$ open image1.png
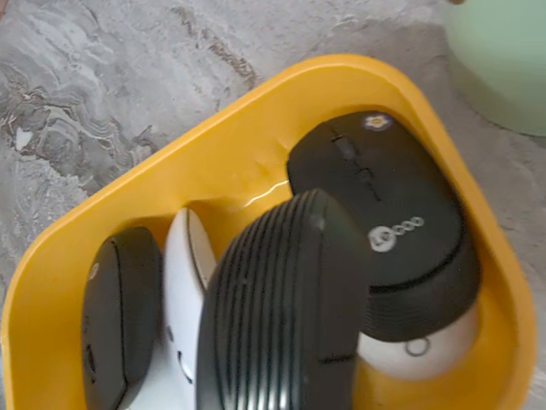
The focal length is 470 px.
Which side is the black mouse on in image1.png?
left
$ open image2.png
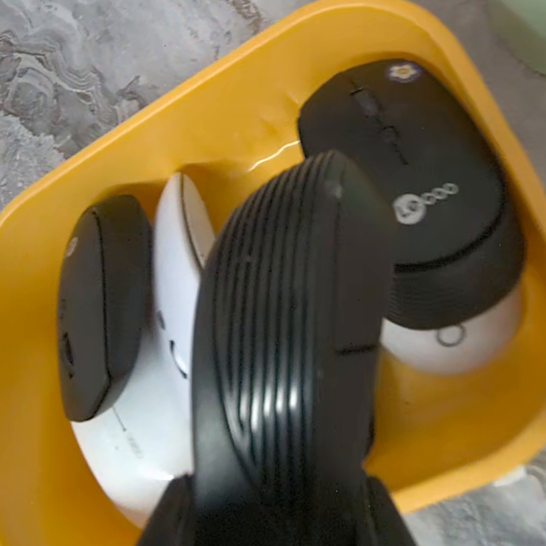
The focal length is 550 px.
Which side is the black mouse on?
left
